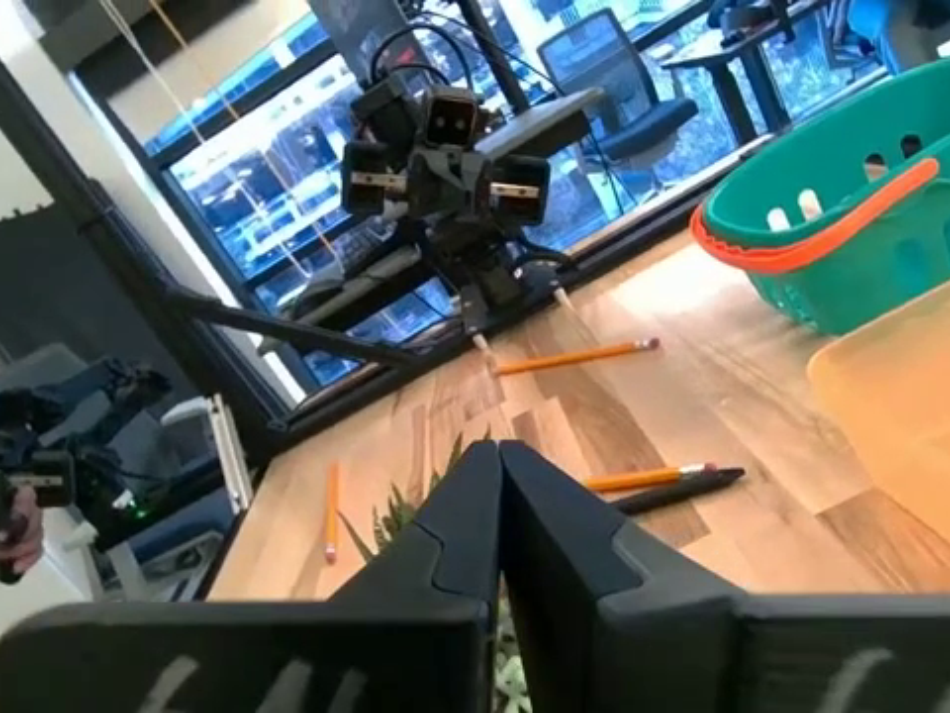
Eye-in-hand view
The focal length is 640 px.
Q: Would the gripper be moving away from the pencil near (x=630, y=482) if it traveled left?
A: Yes
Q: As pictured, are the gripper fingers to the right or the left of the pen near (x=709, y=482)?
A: left
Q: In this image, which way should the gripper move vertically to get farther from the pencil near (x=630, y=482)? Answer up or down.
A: up
